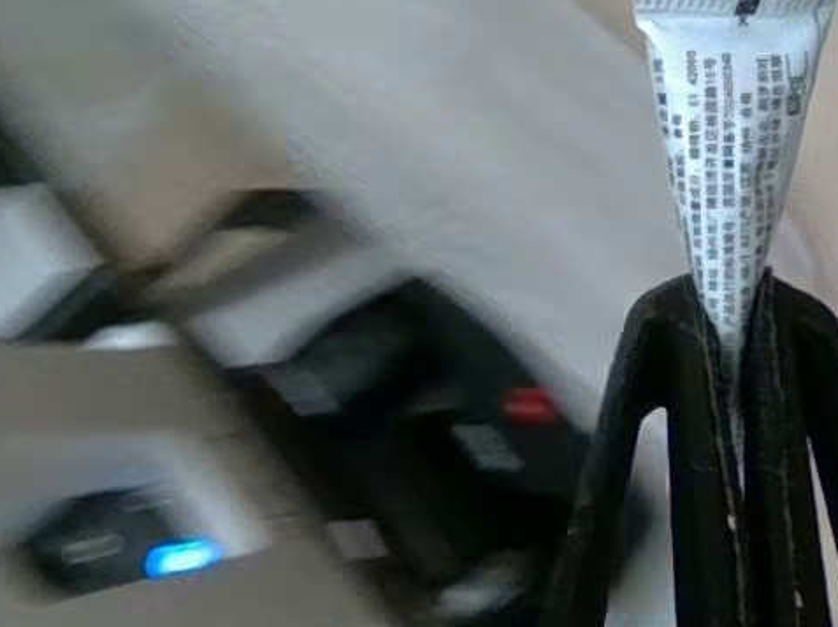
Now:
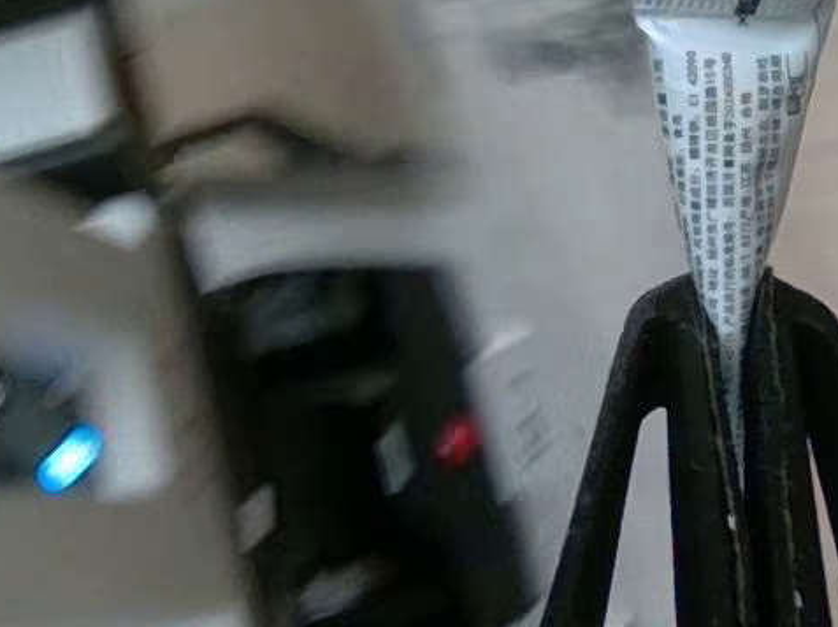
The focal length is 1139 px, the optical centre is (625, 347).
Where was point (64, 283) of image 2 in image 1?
[93, 409]
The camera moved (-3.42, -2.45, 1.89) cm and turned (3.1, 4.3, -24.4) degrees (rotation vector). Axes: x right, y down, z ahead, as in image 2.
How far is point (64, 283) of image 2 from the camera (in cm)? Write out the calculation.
Same point in image 1: (93, 409)
Lens distortion: small
Without the rotation = (93, 409) rotated by (-3.1, -4.3, 24.4) degrees = (-2, 220)
Parallax in x = -2 - 64 = -66 px
Pixels from centre = -2 - 625 = -627 px
Depth = (focal length × move right - pixels from centre × move ahead) / parallax = (1139 × (-3.42) - (-627) × 1.89) / (-66) = (-3895.38 - (-1185.03)) / (-66) = -2710.35 / (-66) = 41.1 cm
